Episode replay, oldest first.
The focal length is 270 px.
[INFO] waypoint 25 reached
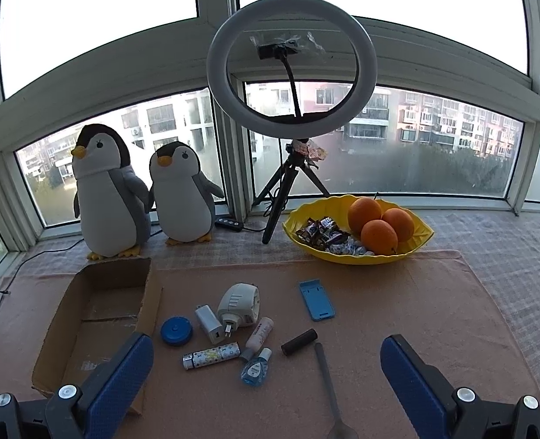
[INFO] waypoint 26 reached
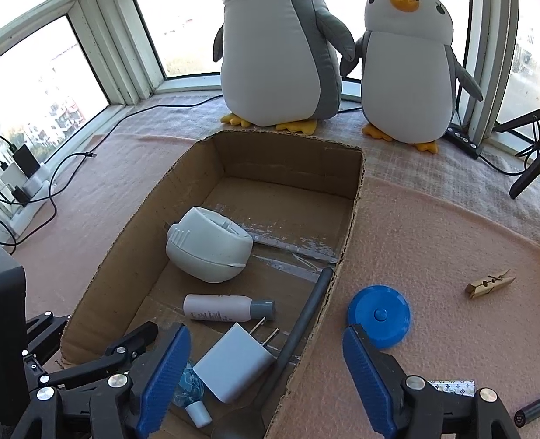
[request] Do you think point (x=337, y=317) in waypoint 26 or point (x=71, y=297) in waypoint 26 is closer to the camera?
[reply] Point (x=337, y=317) in waypoint 26 is closest.
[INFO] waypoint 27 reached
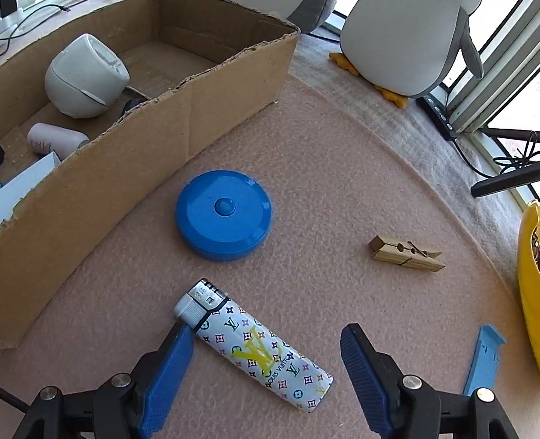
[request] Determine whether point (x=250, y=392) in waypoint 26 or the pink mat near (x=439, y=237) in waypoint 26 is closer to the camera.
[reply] Should be point (x=250, y=392) in waypoint 26.
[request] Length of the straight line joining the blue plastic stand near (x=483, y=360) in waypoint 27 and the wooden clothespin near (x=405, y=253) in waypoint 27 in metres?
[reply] Approximately 0.118 meters.
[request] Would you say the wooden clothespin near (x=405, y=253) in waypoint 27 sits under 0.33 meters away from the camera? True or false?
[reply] true
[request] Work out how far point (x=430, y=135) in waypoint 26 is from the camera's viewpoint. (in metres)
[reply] Looks like 0.287 meters.
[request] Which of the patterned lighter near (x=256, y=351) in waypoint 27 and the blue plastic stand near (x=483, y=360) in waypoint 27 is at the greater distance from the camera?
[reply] That would be the blue plastic stand.
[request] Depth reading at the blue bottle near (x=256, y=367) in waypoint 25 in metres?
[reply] Approximately 0.299 meters.
